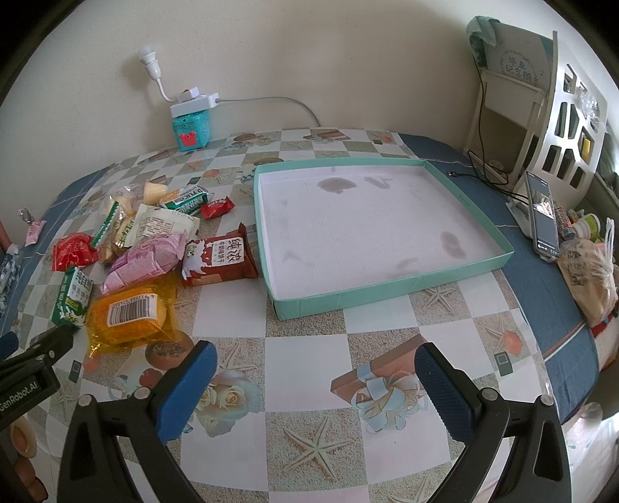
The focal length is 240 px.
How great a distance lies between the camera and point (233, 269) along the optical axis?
21.3cm

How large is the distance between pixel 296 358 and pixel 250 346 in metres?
0.038

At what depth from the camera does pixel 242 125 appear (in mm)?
497

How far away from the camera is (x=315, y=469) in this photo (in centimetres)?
12.1

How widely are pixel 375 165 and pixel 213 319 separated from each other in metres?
0.328

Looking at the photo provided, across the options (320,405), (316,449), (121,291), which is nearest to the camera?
(316,449)

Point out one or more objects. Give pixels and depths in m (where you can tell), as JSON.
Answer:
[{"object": "plastic bag", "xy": [590, 278]}, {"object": "orange packet", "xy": [131, 313], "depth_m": 0.153}, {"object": "stand", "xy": [521, 216]}, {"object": "shallow teal box lid", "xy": [389, 293], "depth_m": 0.203}]

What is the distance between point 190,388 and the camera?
75 millimetres

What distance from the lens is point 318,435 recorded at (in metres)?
0.137

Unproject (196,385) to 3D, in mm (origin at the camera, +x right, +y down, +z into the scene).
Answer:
(-47, 45, 80)

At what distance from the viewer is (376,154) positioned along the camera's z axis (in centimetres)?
42.5

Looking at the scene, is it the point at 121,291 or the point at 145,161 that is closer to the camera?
the point at 121,291

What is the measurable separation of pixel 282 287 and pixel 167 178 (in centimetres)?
34.8

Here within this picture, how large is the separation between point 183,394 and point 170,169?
0.486 meters

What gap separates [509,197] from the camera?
0.361 meters

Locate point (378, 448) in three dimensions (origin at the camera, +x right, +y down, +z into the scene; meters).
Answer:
(0.046, 0.123, 0.129)

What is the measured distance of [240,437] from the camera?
0.439 feet

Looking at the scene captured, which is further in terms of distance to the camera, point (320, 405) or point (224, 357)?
point (224, 357)
